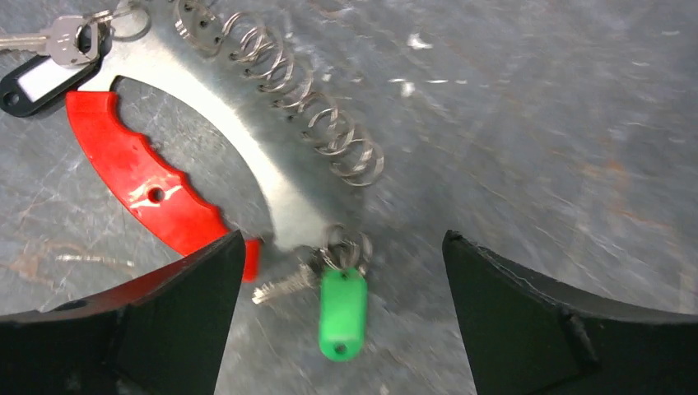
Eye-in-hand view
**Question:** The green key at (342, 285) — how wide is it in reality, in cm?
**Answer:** ~2.2 cm

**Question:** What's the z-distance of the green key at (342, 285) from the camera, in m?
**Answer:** ~0.173 m

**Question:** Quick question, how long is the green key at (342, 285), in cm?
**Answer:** ~4.5 cm

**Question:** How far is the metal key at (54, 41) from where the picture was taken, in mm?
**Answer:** ~160 mm

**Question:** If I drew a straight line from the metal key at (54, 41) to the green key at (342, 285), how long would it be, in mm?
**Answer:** ~173 mm

